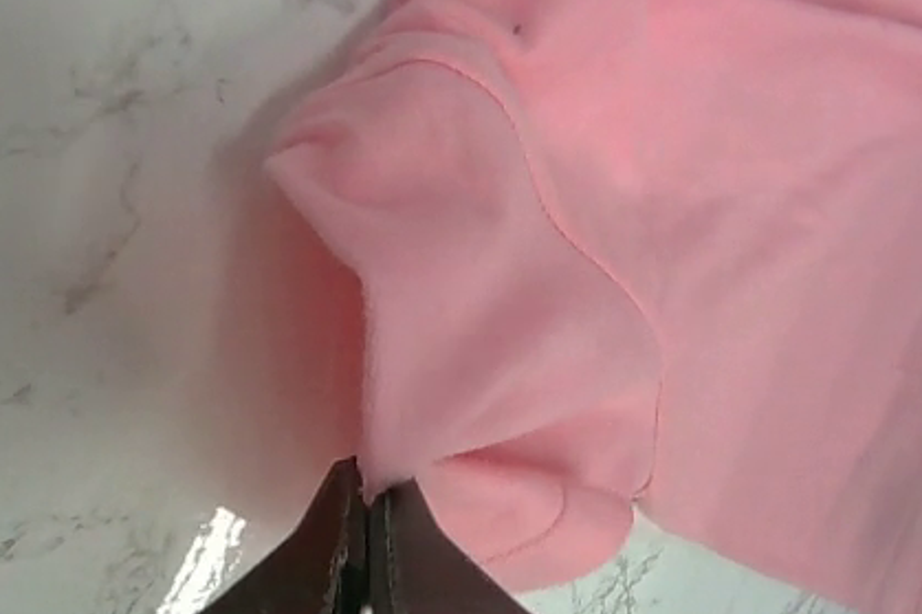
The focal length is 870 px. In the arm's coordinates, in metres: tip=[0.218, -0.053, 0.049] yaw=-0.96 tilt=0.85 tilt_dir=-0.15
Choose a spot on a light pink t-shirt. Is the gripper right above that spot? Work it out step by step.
Light pink t-shirt: at (685, 170)
Going straight down, the gripper lands at: (242, 414)
Gap right in the image ≈ 0.146 m
Gap up in the image ≈ 0.044 m
Image right, in the arm's axes = (cos(yaw), sin(yaw)) = (cos(-0.96), sin(-0.96)) = (0.574, -0.819)
Image up, in the arm's axes = (-sin(yaw), cos(yaw)) = (0.819, 0.574)
Move = gap right · image right + gap up · image up = 0.146 · (0.574, -0.819) + 0.044 · (0.819, 0.574) = (0.120, -0.094) m
Goal = tip + move = (0.218, -0.053) + (0.120, -0.094) = (0.338, -0.147) m
Distance to move = √(0.120² + (-0.094)²) = 0.152 m
Lined up (within 0.02 m)? 0.152 ≥ 0.02, so no
